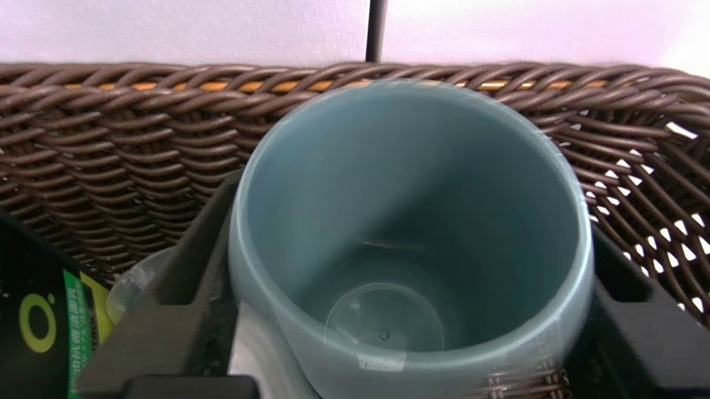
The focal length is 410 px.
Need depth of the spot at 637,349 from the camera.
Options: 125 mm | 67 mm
67 mm
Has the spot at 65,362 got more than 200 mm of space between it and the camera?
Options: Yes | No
No
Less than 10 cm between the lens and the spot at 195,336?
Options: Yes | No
Yes
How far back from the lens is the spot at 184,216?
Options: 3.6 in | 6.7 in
6.7 in
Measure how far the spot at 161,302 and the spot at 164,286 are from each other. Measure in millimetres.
4 mm
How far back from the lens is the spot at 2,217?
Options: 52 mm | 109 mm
109 mm
